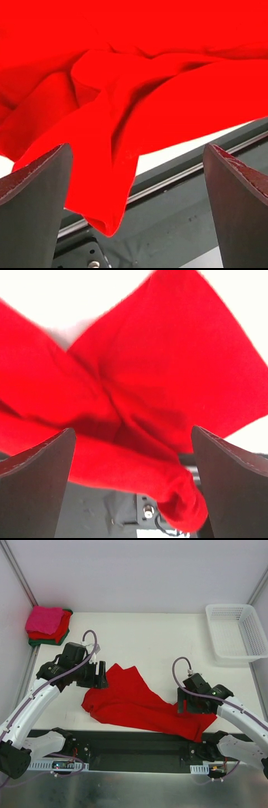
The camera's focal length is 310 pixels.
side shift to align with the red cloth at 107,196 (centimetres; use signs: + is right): -2.1
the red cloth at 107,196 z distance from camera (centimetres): 21.5
